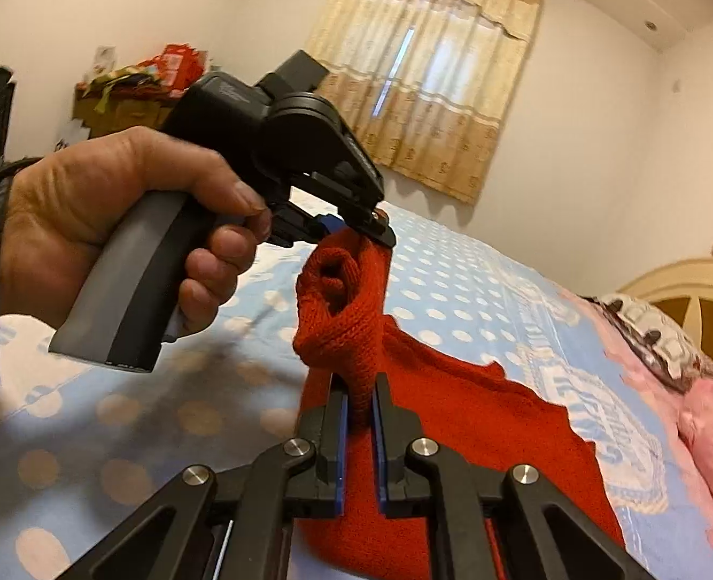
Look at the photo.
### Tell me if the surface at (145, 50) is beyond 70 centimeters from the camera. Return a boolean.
true

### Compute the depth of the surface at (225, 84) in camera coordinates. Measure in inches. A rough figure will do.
around 5 inches

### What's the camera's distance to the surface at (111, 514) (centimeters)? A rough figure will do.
around 10 centimeters

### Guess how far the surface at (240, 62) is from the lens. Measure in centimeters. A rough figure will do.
around 204 centimeters

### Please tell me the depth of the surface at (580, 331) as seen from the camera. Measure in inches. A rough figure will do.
around 27 inches

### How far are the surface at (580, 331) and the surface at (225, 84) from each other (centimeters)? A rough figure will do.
around 87 centimeters

